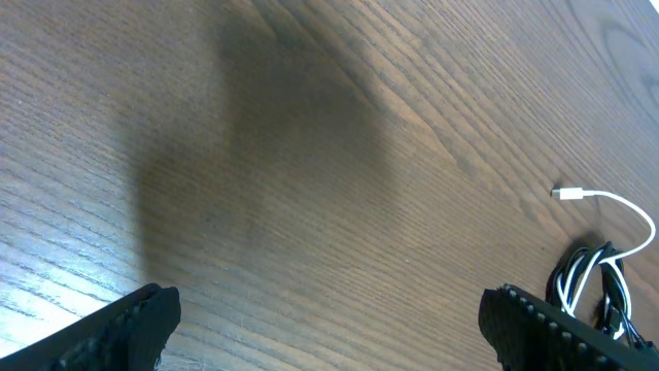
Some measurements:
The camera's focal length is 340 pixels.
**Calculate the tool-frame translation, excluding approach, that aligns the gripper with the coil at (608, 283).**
27.9 centimetres right, 16.3 centimetres down.

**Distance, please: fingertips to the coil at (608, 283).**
37.3 centimetres.

